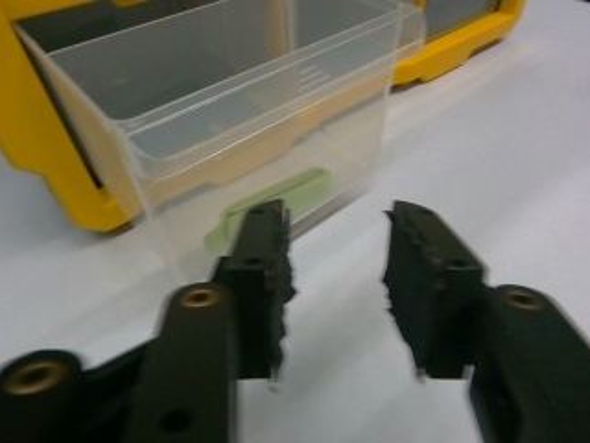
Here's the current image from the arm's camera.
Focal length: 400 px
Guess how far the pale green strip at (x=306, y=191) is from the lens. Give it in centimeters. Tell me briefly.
17.9 centimeters.

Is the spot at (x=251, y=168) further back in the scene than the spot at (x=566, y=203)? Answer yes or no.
No.

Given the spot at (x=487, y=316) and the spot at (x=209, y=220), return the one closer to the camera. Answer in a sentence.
The spot at (x=487, y=316) is the nearer one.

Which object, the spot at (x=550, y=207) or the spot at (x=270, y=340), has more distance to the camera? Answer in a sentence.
The spot at (x=550, y=207) sits farther back.

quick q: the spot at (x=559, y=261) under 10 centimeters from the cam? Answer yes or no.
No.

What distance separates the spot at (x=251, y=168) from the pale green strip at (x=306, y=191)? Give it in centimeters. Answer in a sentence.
I get 3.9 centimeters.

